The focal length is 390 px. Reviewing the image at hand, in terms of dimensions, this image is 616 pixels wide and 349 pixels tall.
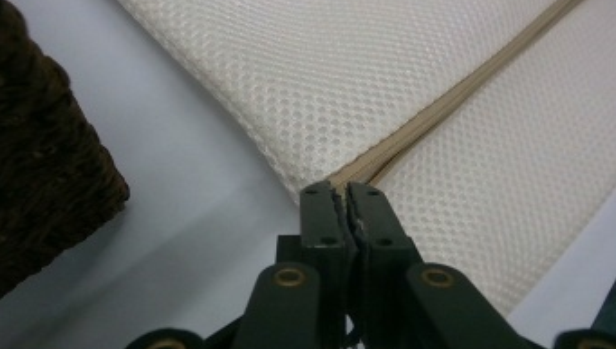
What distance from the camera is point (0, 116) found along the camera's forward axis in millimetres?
70

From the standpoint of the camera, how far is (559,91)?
19.0 centimetres

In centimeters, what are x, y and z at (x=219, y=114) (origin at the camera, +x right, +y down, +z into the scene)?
(-3.2, -2.2, 14.5)

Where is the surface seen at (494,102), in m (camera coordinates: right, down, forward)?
(0.083, -0.032, 0.176)

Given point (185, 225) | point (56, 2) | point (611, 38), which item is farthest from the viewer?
point (611, 38)

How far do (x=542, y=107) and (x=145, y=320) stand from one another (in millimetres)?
187

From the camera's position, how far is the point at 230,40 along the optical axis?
15.6 cm

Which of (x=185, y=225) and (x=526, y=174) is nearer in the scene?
(x=185, y=225)

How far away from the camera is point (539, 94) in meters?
0.186

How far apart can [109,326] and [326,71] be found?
0.117 metres

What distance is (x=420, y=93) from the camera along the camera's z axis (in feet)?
0.532

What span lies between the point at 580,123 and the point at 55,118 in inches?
8.15

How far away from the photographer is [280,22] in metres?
0.170

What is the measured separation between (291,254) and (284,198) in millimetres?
52

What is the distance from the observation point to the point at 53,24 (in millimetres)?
153

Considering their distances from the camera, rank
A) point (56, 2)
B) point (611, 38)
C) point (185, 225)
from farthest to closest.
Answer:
point (611, 38)
point (56, 2)
point (185, 225)

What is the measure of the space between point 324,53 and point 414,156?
58 mm

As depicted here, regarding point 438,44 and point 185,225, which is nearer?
point 185,225

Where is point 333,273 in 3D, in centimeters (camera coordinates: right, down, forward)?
(0.5, 2.0, 7.7)

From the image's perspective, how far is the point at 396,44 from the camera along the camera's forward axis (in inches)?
6.89

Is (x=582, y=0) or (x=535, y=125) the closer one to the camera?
(x=535, y=125)

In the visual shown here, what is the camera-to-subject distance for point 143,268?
0.119m
